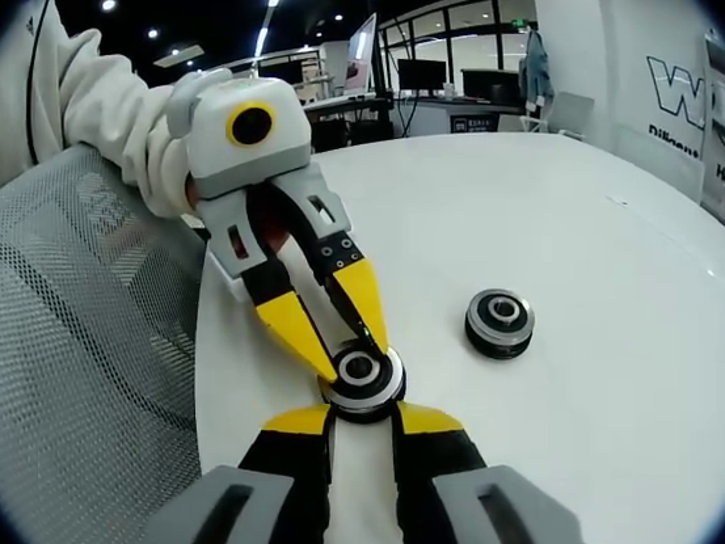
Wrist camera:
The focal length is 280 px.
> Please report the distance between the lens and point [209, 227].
~5.5 inches.
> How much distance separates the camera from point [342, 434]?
~4.6 inches.
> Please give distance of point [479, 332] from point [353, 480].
~3.9 inches.
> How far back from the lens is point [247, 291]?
~5.2 inches.
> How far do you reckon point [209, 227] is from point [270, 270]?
~1.9 inches.
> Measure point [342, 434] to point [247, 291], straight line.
~3.4 inches.
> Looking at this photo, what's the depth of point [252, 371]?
~5.8 inches.
